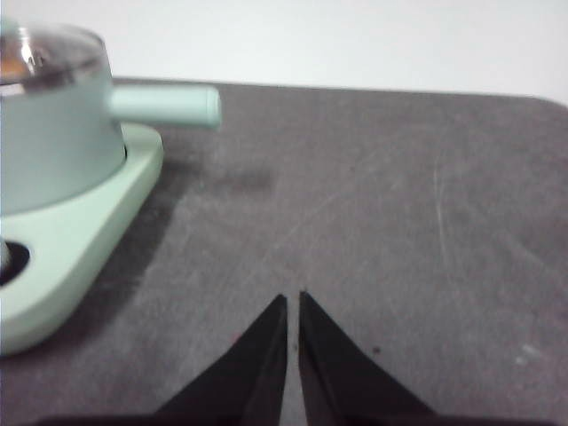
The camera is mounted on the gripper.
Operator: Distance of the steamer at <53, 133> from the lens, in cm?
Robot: 26.3
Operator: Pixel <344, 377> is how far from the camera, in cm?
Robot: 7.7
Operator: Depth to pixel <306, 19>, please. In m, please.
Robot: 0.639
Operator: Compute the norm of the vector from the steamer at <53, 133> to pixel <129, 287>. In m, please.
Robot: 0.118
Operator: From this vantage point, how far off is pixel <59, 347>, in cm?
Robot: 25.2
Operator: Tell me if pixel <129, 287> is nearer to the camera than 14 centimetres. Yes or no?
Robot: no
